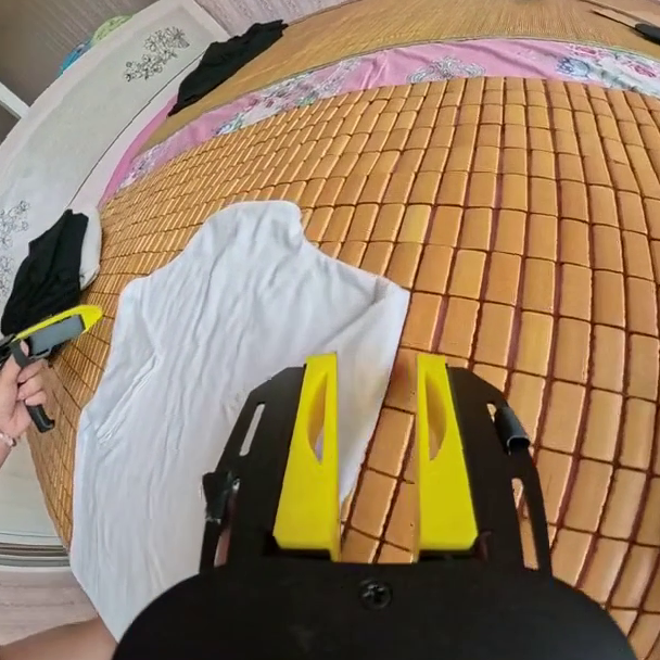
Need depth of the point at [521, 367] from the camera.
14.0 centimeters.
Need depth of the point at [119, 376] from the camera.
34.2 centimeters.
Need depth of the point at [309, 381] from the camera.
10.1 centimeters.
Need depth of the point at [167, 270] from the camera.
35.9 centimeters.
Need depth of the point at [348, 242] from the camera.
23.0 centimeters.
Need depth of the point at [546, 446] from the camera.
11.9 centimeters.
